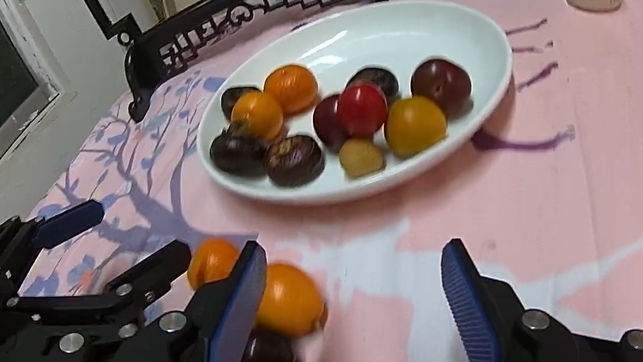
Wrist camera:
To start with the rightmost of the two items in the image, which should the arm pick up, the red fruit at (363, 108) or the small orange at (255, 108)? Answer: the red fruit
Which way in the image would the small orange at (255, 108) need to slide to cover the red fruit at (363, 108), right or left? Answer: right
